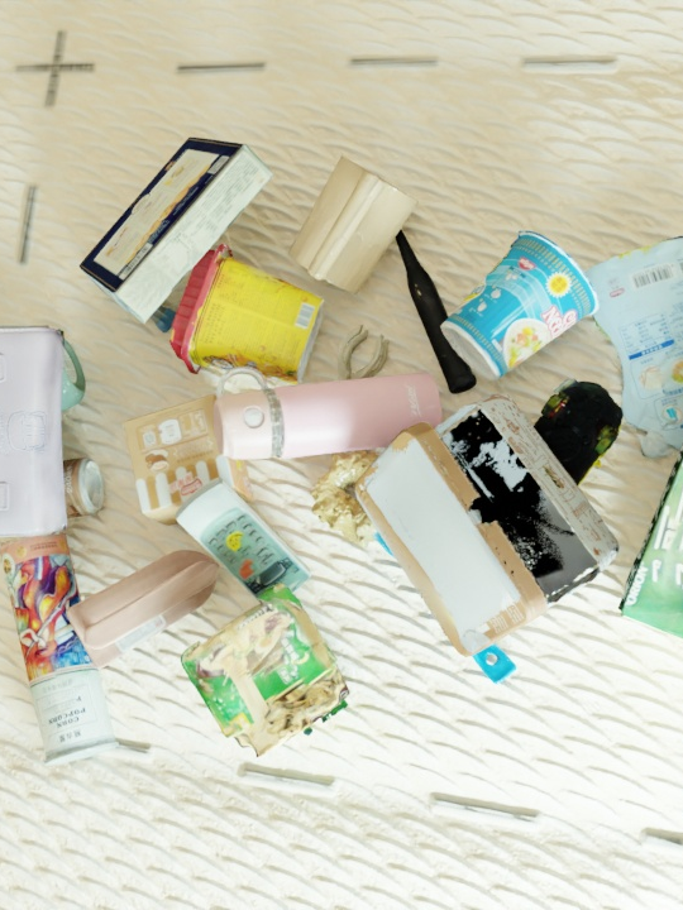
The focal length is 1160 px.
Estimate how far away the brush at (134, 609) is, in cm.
108.1
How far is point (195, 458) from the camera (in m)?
1.07
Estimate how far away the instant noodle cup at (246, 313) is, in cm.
110.8
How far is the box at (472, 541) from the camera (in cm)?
95.4
